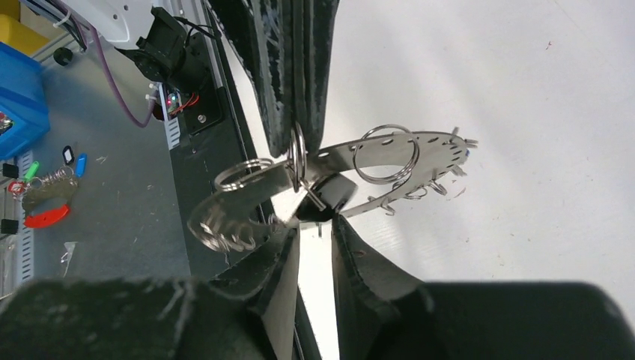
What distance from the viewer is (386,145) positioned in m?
0.120

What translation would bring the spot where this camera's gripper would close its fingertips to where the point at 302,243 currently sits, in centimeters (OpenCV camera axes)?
(-1.9, 6.4, 28.7)

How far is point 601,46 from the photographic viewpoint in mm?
377

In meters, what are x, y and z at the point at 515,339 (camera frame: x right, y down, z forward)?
(0.018, 0.014, 0.030)

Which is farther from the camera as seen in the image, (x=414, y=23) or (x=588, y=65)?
(x=414, y=23)

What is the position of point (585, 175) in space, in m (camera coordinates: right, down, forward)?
(0.293, -0.008, 0.351)

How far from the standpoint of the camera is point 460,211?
38.2 centimetres

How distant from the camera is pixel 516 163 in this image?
376 millimetres

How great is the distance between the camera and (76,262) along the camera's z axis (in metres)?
0.564

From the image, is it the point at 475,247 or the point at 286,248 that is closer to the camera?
the point at 286,248

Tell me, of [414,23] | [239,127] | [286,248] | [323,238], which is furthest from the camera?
[239,127]

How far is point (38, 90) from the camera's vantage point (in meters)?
0.704

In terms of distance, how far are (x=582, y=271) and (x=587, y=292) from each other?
0.394 metres

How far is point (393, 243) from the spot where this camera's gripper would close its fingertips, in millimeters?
272

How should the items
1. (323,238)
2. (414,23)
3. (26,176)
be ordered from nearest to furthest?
(323,238)
(414,23)
(26,176)

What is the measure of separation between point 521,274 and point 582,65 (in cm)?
25.7

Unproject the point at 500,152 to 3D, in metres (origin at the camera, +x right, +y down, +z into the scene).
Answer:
(0.218, -0.036, 0.384)

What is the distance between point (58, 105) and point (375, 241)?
0.736 m

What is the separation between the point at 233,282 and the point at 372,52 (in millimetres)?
466

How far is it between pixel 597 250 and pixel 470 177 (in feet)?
0.466

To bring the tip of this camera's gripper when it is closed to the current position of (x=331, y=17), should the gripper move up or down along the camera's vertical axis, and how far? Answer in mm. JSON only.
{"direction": "up", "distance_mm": 60}

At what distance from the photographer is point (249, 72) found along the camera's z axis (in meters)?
0.106

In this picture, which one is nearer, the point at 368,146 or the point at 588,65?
the point at 368,146

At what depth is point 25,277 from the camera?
59.6cm

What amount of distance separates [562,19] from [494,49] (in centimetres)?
8.2

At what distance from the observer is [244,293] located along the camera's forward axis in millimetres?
65

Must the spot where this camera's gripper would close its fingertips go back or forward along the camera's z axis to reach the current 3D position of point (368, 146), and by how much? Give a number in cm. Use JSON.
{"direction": "back", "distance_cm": 3.2}
